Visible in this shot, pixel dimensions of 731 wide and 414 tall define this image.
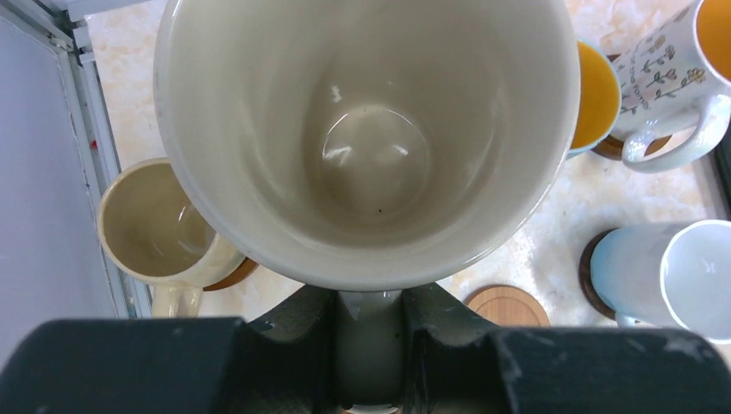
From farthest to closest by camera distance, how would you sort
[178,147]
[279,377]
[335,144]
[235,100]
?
1. [335,144]
2. [235,100]
3. [178,147]
4. [279,377]

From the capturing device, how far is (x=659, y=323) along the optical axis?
0.28 m

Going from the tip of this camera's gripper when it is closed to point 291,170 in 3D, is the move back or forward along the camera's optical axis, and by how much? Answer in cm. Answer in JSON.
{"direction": "back", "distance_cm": 2.0}

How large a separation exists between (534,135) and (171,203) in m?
0.31

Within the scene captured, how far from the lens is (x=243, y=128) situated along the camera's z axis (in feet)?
0.35

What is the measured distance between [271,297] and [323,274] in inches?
11.25

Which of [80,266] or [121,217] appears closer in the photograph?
[121,217]

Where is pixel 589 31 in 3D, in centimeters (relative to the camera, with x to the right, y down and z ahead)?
(23.2, -18.7, 39.3)

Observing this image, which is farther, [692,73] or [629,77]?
[629,77]

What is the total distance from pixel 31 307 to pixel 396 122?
1.044 feet

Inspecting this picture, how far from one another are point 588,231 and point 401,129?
0.30 m

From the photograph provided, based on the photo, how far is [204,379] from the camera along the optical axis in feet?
0.10

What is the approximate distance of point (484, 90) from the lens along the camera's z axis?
0.11 metres

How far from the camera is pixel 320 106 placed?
5.41 inches

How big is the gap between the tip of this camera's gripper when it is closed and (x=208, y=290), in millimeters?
244

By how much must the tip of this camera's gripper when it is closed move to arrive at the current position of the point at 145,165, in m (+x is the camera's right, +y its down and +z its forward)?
(-0.158, -0.049, 0.109)

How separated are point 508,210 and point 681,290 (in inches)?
13.98

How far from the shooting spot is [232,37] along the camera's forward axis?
0.10 m

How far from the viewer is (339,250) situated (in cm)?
9.1

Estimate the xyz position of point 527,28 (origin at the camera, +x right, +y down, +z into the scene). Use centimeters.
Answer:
(3.7, -4.2, 8.7)

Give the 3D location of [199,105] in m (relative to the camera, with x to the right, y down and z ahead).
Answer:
(-0.041, -0.024, 0.089)

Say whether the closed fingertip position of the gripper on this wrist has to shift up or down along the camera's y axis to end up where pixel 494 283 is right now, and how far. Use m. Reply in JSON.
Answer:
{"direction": "down", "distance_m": 0.053}

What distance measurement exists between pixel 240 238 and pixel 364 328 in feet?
0.14

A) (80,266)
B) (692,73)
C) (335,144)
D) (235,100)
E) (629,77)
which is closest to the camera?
(235,100)

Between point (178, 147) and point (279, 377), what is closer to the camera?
point (279, 377)

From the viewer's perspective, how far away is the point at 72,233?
0.35 m

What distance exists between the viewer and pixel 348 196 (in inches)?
5.77
